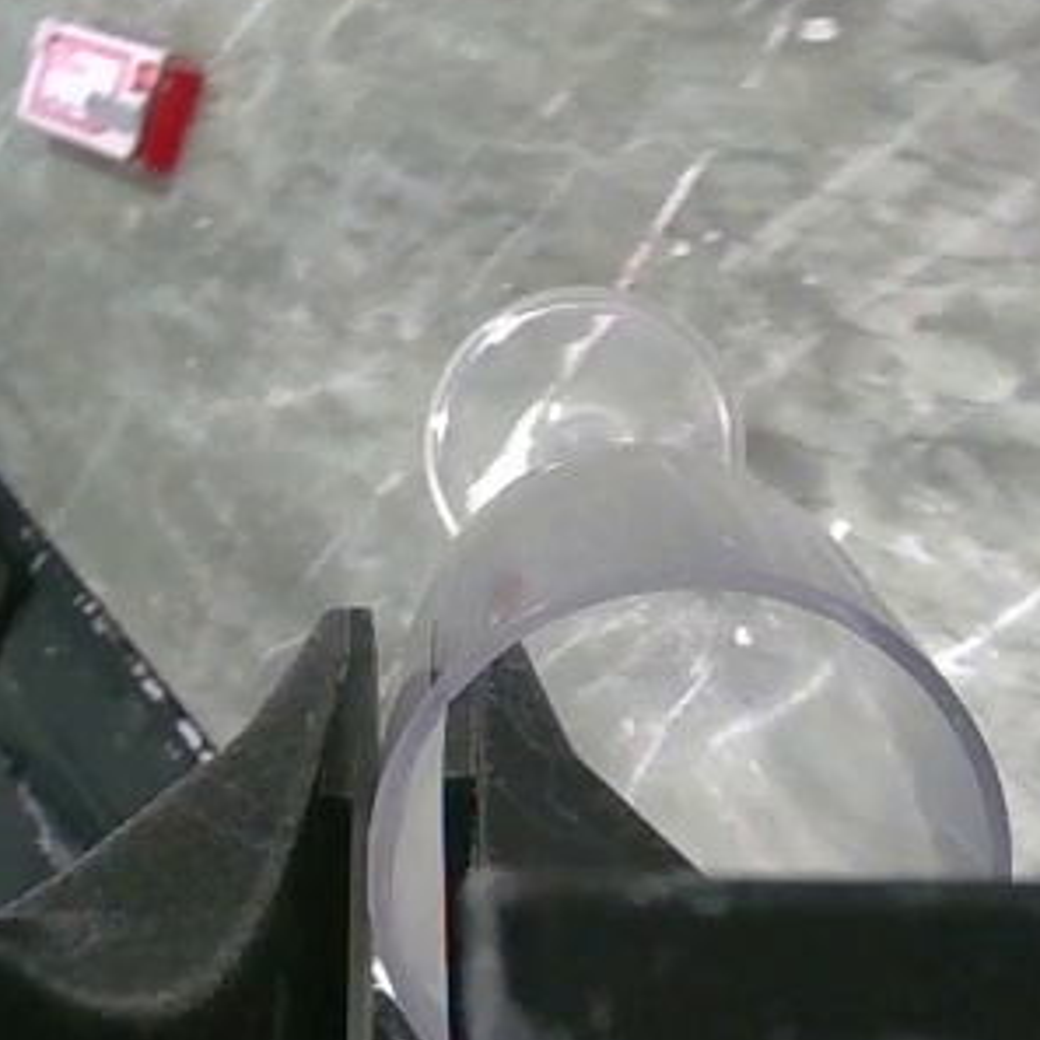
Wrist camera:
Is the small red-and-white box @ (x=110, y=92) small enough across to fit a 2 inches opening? Yes
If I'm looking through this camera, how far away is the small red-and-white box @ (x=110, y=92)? Roughly 48.7 centimetres from the viewpoint.
